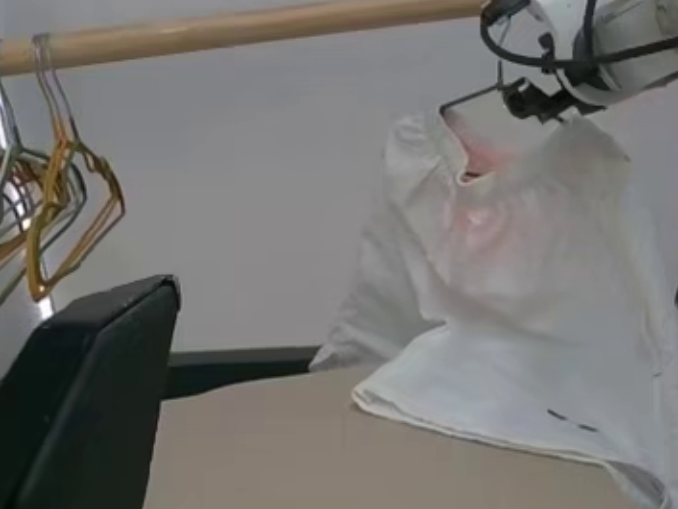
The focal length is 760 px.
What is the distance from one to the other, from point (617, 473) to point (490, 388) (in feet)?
0.419

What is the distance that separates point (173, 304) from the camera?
10.2 cm

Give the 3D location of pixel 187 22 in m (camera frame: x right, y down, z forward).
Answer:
(-0.124, -0.191, 0.623)

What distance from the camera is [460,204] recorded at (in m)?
0.662

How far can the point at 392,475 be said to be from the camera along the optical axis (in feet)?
1.627

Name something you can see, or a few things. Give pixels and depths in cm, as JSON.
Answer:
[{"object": "wooden rail", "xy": [260, 25], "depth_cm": 61.8}, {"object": "white shorts", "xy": [540, 310], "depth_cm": 62.4}]

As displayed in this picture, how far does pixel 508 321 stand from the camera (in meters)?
0.638

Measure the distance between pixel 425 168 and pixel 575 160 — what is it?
13.5 cm

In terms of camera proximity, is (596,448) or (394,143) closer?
(596,448)

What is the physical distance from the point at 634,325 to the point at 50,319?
1.861ft

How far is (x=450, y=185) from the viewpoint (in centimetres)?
66.4

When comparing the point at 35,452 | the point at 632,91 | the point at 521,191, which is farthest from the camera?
the point at 521,191

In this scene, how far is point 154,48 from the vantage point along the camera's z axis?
24.74 inches

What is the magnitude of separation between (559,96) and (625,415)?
238 millimetres

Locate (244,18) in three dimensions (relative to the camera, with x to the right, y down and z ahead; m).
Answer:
(-0.076, -0.193, 0.620)

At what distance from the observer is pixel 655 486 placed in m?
0.503

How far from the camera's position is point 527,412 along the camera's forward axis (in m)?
0.550

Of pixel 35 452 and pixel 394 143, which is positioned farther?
pixel 394 143
